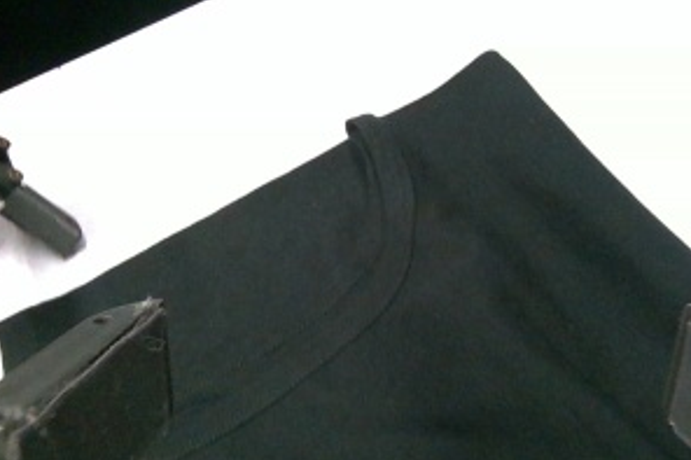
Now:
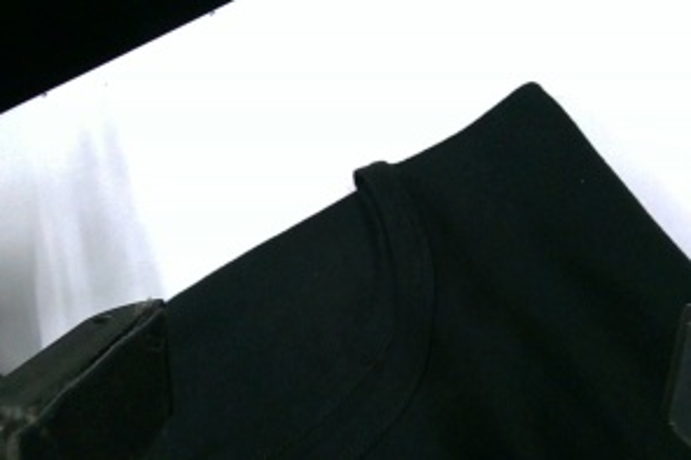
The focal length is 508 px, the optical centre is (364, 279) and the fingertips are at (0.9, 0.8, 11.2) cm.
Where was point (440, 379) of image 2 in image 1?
[422, 279]
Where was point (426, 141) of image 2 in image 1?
[403, 98]
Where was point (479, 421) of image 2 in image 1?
[456, 308]
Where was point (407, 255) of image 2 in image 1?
[393, 187]
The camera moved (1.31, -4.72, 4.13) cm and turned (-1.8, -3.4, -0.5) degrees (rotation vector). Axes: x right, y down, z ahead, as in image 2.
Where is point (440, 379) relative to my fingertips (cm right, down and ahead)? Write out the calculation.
Match in image 1: (422, 279)
Lens distortion: small
Without the rotation = (422, 279) rotated by (1.8, 3.4, 0.5) degrees = (453, 264)
Disparity in y = 264 - 379 = -115 px
Pixels from centre = 264 - 279 = -15 px
Depth = (focal length * move down - pixels from centre * move ahead) / disparity = (508 * (-4.72) - (-15) * 4.13) / (-115) = (-2397.76 - (-61.95)) / (-115) = -2335.81 / (-115) = 20.3 cm
Right of the camera = (x - centre x) * depth / focal length = (440 - 364) * 20.3 / 508 = 3.0 cm
Down from the camera = (y - centre y) * depth / focal length = (379 - 279) * 20.3 / 508 = 4.0 cm
Offset = (right, down, depth) - fingertips = (3.0, 4.0, 20.3) - (0.9, 0.8, 11.2) = (2.1, 3.2, 9.1) cm
Between the fingers? no
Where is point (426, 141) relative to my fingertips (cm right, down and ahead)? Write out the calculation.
Match in image 1: (403, 98)
Lens distortion: small
Without the rotation = (403, 98) rotated by (1.8, 3.4, 0.5) degrees = (436, 79)
Disparity in y = 79 - 141 = -62 px
Pixels from centre = 79 - 279 = -200 px
Depth = (focal length * move down - pixels from centre * move ahead) / disparity = (508 * (-4.72) - (-200) * 4.13) / (-62) = (-2397.76 - (-826)) / (-62) = -1571.76 / (-62) = 25.4 cm
Right of the camera = (x - centre x) * depth / focal length = (426 - 364) * 25.4 / 508 = 3.1 cm
Down from the camera = (y - centre y) * depth / focal length = (141 - 279) * 25.4 / 508 = -6.9 cm
Offset = (right, down, depth) - fingertips = (3.1, -6.9, 25.4) - (0.9, 0.8, 11.2) = (2.2, -7.7, 14.2) cm
Between the fingers? no
